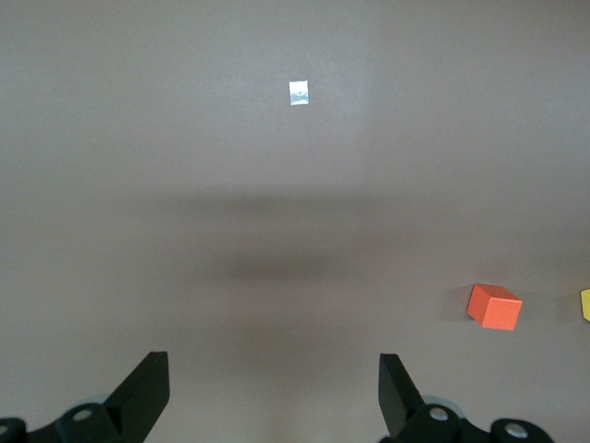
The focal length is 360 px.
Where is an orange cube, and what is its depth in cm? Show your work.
Pixel: (495, 305)
Edges: (488, 328), (500, 286)
Span in pixels = sqrt((500 - 488)^2 + (328 - 286)^2) = 44 px
True span ≈ 6.9 cm
Distance = focal length * true span / span in pixels = 360 * 6.9 / 44 = 56.5 cm
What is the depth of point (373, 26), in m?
0.455
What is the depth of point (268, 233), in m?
0.522
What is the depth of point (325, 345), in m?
0.574
